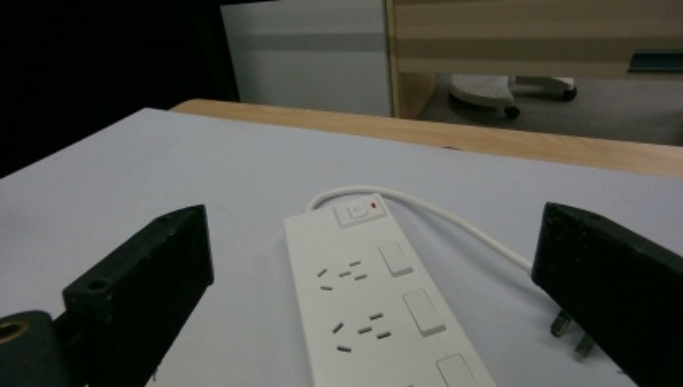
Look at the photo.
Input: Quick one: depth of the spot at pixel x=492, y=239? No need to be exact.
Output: ~24 cm
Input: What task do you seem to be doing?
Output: Reaching for a power strip
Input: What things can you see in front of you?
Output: A white power strip with a cord on a pale tabletop, with part of a wheeled chair base and some furniture behind it.
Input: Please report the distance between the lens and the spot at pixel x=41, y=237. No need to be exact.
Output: ~36 cm
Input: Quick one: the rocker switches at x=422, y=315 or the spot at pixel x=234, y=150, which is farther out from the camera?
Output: the spot at pixel x=234, y=150
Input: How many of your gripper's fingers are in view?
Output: Two fingers
